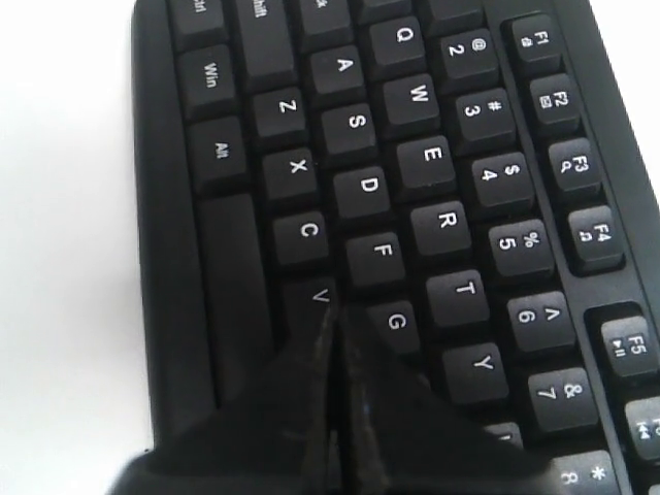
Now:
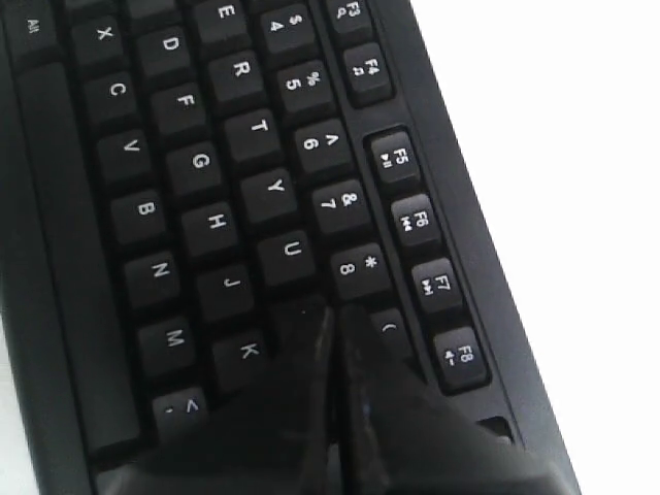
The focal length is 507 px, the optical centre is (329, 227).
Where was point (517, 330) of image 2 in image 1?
out of view
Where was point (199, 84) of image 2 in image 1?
[396, 230]
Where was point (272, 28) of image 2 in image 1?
[484, 176]
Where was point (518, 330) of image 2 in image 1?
out of view
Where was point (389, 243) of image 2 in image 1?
[616, 448]
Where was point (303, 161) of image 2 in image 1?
[517, 336]
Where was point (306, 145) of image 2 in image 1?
[521, 318]
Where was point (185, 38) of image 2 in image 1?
[384, 179]
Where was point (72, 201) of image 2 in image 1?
[251, 351]
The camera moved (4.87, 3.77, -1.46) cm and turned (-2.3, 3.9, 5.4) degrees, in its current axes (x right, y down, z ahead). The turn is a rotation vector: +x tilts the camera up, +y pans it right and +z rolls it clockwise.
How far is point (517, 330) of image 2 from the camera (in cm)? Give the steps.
In image 1: out of view, so can't triangulate
Estimated depth ≈ 14.2 cm
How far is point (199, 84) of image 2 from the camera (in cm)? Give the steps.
In image 1: (396, 230)
Lens distortion: small
Without the rotation = (396, 230) rotated by (2.3, -3.9, -5.4) degrees = (360, 205)
Disparity in x = 360 - 199 = 161 px
Pixels from centre = 360 - 329 = 31 px
Depth = (focal length × move right - pixels from centre × move ahead) / disparity = (507 × 4.87 - 31 × (-1.46)) / 161 = (2469.09 - (-45.26)) / 161 = 2514.35 / 161 = 15.6 cm
